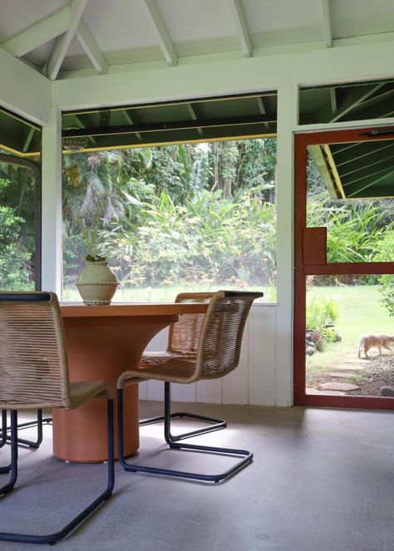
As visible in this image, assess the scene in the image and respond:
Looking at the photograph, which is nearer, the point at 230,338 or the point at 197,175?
the point at 230,338

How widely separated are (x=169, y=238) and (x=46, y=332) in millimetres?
2763

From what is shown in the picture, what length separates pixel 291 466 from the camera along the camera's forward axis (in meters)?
2.87

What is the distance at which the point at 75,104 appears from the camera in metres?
5.02

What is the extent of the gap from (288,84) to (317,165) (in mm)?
673

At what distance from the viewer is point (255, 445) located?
3283mm

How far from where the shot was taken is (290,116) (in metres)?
4.48

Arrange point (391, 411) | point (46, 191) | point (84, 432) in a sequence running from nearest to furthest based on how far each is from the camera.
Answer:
point (84, 432) < point (391, 411) < point (46, 191)

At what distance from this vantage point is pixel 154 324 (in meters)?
2.83

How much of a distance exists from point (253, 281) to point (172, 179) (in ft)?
3.65

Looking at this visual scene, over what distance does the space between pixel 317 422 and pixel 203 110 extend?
8.79 feet

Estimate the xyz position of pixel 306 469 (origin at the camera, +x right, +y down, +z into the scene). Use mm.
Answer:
(537, 955, 2816)

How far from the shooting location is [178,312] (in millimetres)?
2645

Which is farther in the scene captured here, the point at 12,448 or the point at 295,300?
the point at 295,300

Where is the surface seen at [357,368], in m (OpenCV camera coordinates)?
(1.20, 0.70, 4.31)

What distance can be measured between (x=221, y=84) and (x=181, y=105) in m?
0.42

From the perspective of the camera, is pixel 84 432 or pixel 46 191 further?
pixel 46 191

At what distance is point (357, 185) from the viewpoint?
4.36m

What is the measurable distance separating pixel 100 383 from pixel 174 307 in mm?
476

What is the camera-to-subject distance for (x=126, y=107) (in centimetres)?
504

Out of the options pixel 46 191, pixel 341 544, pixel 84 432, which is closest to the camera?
pixel 341 544

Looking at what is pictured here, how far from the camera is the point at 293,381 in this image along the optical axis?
4438 millimetres

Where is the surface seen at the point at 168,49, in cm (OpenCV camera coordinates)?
(-23, -184, 466)
